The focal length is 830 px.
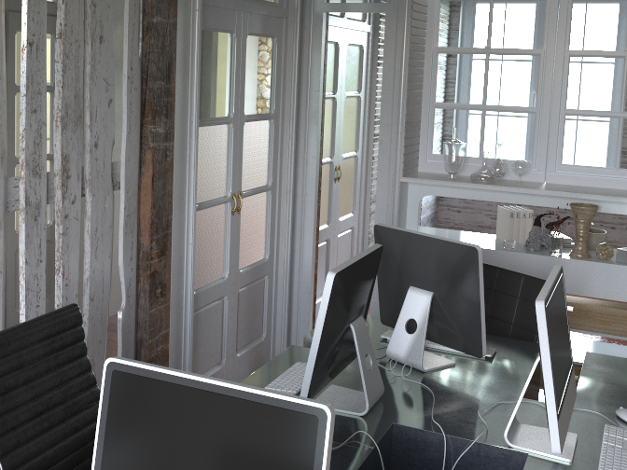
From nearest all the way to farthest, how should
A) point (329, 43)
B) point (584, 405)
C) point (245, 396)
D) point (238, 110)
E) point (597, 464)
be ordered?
1. point (245, 396)
2. point (597, 464)
3. point (584, 405)
4. point (238, 110)
5. point (329, 43)

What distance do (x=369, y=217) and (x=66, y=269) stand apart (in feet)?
11.9

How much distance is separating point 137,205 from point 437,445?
5.38 feet

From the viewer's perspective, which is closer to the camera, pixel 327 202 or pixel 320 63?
pixel 320 63

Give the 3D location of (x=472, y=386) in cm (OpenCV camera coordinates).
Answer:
(54, 52, 295)

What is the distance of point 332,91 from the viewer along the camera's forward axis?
5.54 m

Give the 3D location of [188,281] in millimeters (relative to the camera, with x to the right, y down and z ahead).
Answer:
(-586, 215, 3858)

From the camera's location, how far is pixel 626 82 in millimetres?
4532

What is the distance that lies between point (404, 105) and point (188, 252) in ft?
5.23

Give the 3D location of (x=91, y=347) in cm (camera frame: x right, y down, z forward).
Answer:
(-89, 45, 330)

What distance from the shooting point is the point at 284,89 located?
186 inches

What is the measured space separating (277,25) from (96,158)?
1.78 metres

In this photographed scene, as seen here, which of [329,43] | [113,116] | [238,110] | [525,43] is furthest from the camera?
[329,43]

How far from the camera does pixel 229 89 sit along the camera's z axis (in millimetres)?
4150

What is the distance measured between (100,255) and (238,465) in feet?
6.23

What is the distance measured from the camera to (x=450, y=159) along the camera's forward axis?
15.5ft

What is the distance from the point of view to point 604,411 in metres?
2.81

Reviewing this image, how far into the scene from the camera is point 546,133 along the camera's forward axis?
186 inches

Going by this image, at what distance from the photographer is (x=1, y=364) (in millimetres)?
2322

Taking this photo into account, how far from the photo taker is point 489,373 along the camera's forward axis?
3.09 meters

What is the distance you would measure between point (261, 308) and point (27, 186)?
2.23 metres

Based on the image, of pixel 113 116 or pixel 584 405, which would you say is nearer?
pixel 584 405

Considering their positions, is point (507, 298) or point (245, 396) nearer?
point (245, 396)
